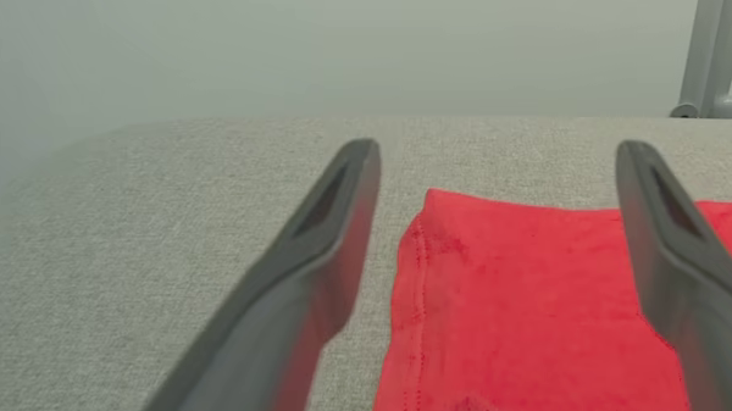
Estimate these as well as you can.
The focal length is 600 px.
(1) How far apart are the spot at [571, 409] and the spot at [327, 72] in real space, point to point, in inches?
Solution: 23 in.
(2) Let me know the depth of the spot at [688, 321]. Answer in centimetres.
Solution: 7 cm.
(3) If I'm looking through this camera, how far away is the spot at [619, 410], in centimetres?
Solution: 22 cm.
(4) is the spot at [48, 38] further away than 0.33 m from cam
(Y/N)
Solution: Y.
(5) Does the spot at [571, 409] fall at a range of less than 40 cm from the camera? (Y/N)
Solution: Y.
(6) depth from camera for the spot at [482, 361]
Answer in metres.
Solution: 0.24 m.
